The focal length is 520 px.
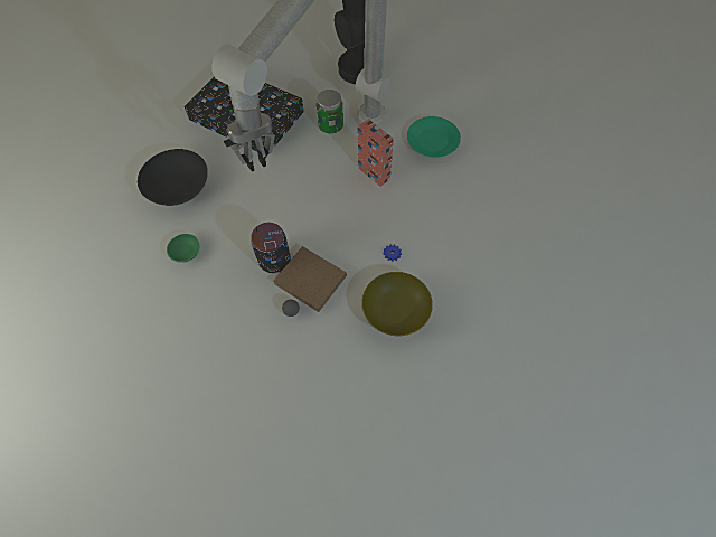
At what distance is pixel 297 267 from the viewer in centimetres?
133.1

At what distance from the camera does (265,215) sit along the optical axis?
4.706 feet

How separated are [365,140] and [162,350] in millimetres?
737

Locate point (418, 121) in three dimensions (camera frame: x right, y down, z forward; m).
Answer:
(0.184, -0.444, 1.569)

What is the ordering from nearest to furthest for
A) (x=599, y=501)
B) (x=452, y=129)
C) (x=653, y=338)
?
1. (x=599, y=501)
2. (x=653, y=338)
3. (x=452, y=129)

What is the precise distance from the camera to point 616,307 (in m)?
1.30

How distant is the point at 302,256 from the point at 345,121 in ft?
1.64

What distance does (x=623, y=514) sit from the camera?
3.536ft

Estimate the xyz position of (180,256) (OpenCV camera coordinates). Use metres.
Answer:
(-0.467, -0.031, 1.370)

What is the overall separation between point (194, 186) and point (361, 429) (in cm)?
82.2

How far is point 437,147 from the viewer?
154.0cm

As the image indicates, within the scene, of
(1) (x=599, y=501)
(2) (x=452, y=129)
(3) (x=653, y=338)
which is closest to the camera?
(1) (x=599, y=501)

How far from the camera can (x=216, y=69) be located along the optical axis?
948 mm

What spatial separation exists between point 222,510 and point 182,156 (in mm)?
948

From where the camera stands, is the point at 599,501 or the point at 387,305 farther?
the point at 387,305

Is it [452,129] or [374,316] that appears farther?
[452,129]

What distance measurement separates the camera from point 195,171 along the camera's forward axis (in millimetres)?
1492

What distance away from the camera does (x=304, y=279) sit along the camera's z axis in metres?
1.32

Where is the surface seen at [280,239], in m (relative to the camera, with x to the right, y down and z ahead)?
(-0.188, -0.069, 1.255)

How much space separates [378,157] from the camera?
1.38m

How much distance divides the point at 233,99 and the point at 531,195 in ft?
2.86

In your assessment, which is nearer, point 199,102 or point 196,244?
point 196,244

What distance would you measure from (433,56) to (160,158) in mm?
936
